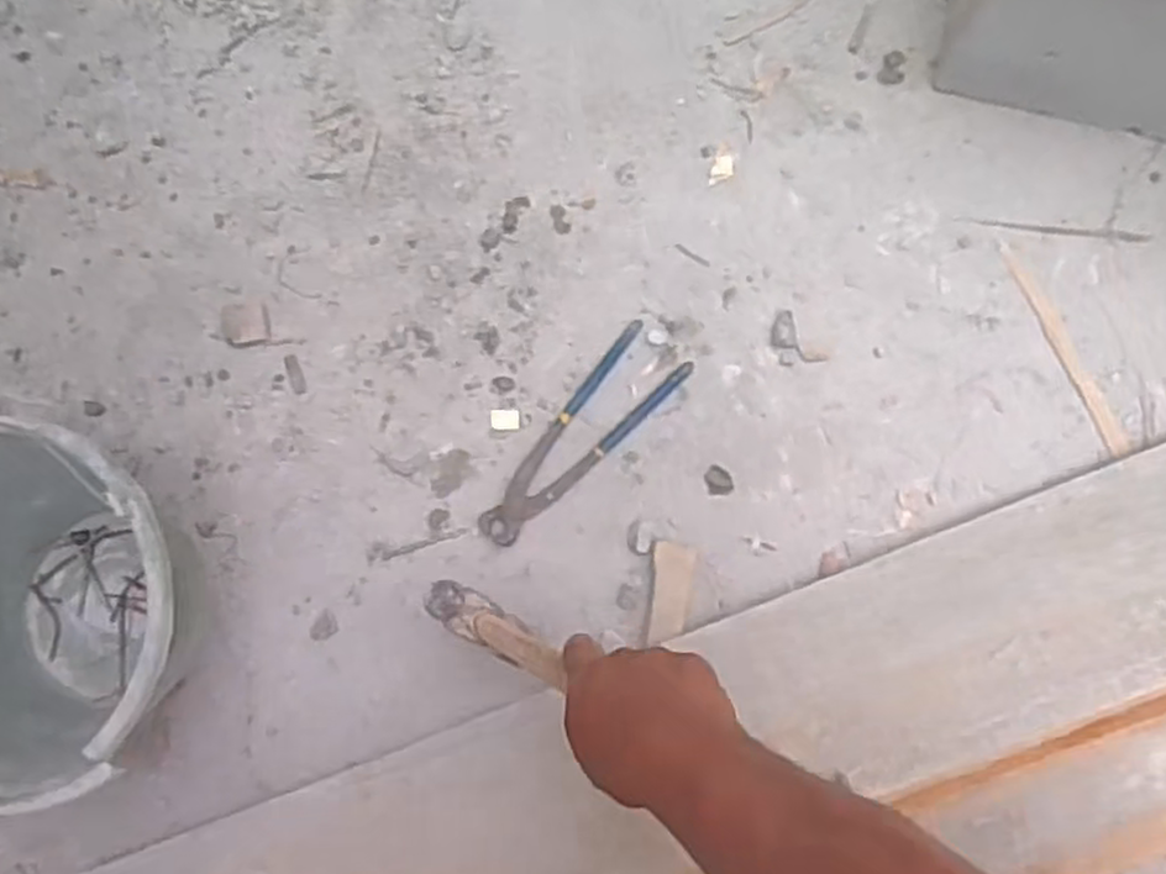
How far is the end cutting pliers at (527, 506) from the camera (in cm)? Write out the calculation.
Edge pixels: (499, 546), (683, 362)
Actual size parallel to the image plane ≈ 22.0 cm
Size in pixels = √((683 − 499)² + (546 − 362)²) = 260 px
Focal length ≈ 910 px
Depth = focal length × actual size ÷ size in pixels = 910 × 22.0 ÷ 260 = 77.0 cm
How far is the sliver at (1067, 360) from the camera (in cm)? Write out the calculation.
Edge pixels: (1007, 245), (1124, 455)
Actual size parallel to the image plane ≈ 20.2 cm
Size in pixels = √((1124 − 1007)² + (455 − 245)²) = 240 px
Depth = focal length × actual size ÷ size in pixels = 910 × 20.2 ÷ 240 = 76.6 cm
